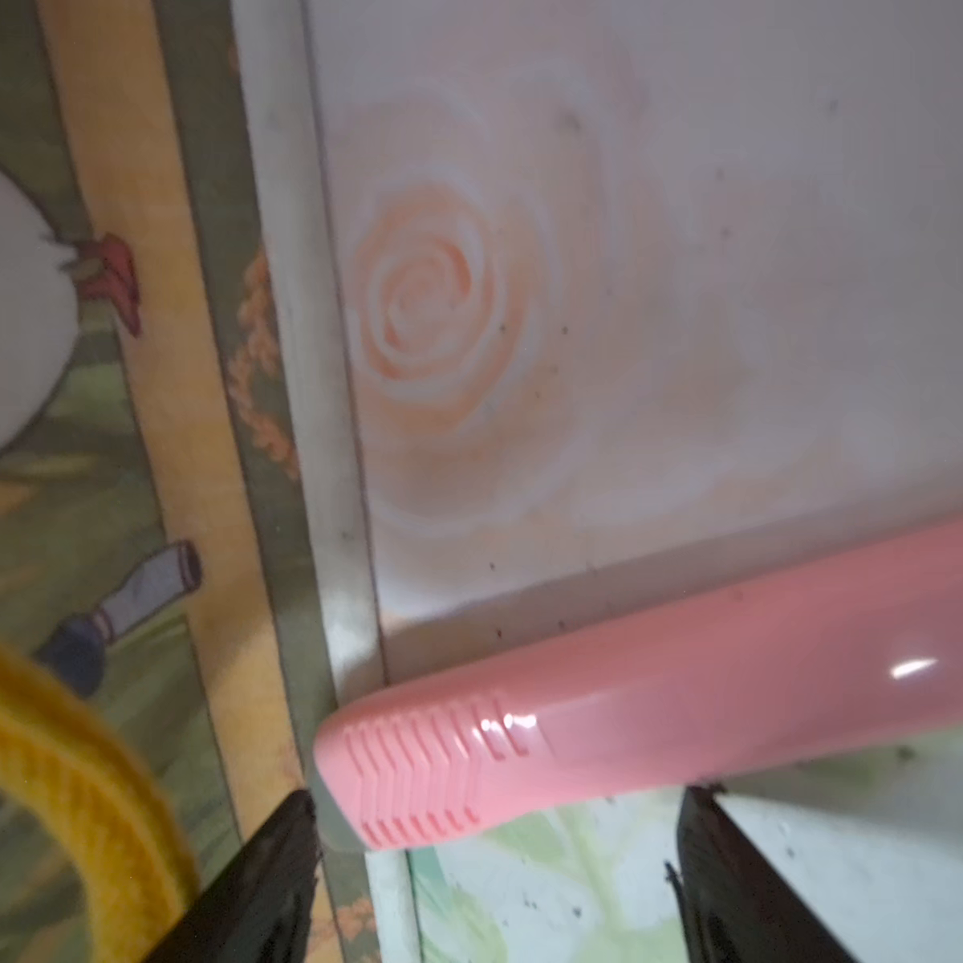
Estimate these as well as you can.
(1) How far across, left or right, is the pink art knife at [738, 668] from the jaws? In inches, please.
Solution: Right 1.5 in
